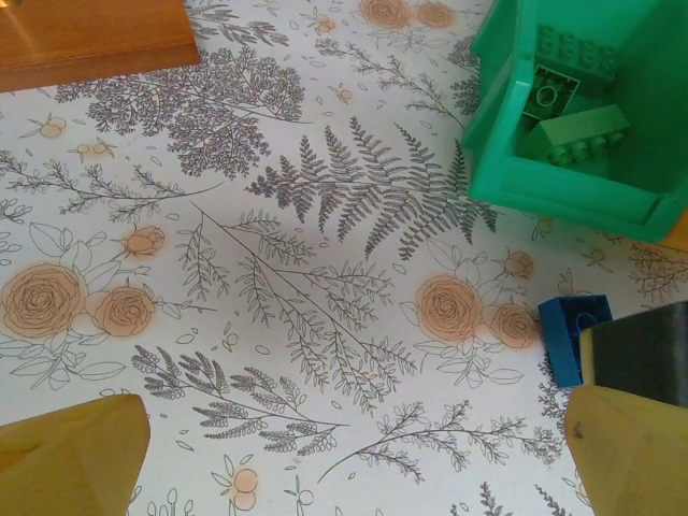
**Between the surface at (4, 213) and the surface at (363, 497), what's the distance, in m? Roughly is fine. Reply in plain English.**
The estimated distance from the surface at (363, 497) to the surface at (4, 213) is 0.24 meters.

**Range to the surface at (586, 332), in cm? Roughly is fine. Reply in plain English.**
In this image, the depth of the surface at (586, 332) is roughly 17 centimeters.

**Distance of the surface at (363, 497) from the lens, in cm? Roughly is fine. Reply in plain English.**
Looking through the camera, the surface at (363, 497) is about 20 centimeters away.

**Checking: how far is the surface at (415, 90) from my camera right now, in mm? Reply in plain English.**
From the viewpoint of this photo, the surface at (415, 90) is 300 millimeters away.

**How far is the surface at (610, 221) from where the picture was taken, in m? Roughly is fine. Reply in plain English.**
The surface at (610, 221) has a depth from the camera of 0.24 meters.

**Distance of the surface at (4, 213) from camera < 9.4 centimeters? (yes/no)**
No.

